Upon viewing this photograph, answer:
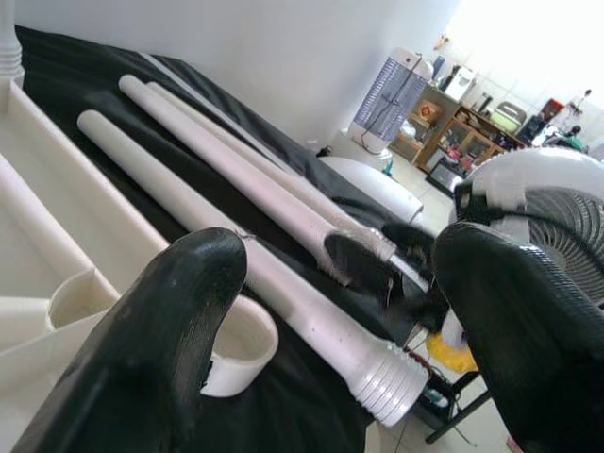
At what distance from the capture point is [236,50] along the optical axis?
826 millimetres

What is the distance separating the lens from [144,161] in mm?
360

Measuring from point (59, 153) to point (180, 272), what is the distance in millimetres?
263

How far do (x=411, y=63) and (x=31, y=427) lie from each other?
1455 mm

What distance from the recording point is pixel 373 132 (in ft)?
4.752

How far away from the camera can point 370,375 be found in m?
0.252

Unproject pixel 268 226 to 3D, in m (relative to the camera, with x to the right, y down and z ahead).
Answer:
(-0.039, 0.000, 0.415)

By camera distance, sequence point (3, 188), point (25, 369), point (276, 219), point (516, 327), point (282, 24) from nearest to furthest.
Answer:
point (516, 327)
point (25, 369)
point (3, 188)
point (276, 219)
point (282, 24)

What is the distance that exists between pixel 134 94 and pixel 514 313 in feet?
1.755

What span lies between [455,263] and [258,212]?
347mm

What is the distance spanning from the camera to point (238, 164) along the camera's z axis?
44.1 centimetres

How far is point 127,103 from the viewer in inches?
19.42

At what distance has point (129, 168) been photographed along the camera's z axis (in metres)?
0.357

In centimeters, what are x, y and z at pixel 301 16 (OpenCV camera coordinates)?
(-0.7, -48.6, 88.6)

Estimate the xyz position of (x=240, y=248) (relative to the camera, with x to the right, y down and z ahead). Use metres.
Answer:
(-0.016, 0.006, 0.096)

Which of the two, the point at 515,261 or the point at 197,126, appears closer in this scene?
the point at 515,261

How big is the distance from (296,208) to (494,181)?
8.90 inches

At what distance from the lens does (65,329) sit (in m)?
0.170

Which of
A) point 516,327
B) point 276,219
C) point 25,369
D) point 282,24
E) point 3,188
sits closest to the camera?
point 516,327

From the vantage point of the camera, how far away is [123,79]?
0.508 m

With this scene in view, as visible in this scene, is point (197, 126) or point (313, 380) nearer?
point (313, 380)

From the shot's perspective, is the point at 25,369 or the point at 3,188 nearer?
the point at 25,369
